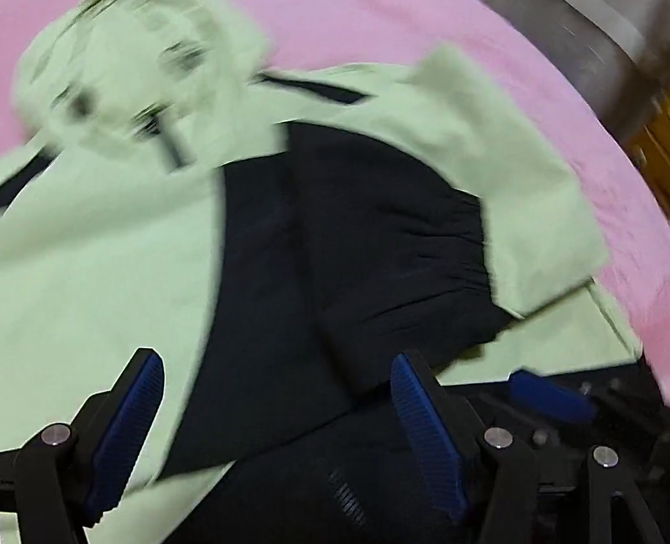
- I'd like the distance from the camera to the point at (308, 473).
- Roughly 8.9 inches.
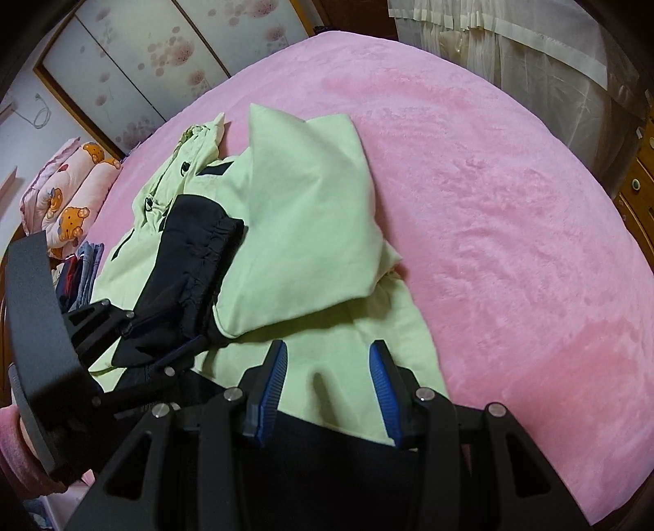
- I'd like the distance from the camera to the point at (442, 143).
- Roughly 7.8 inches.
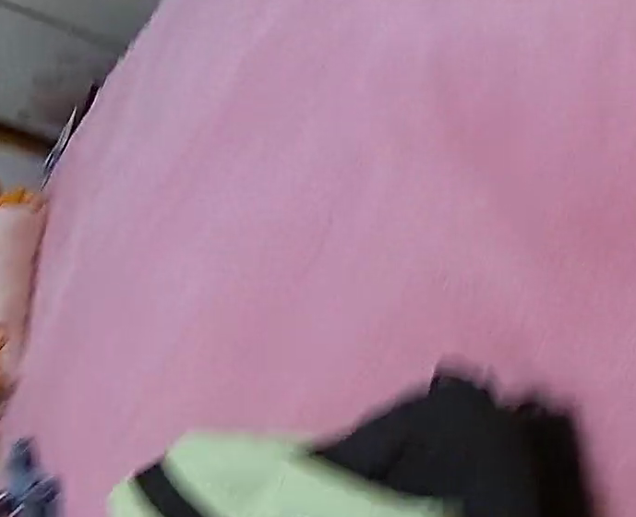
- I'd like the distance from the camera to the point at (102, 3).
- Roughly 77.4 inches.
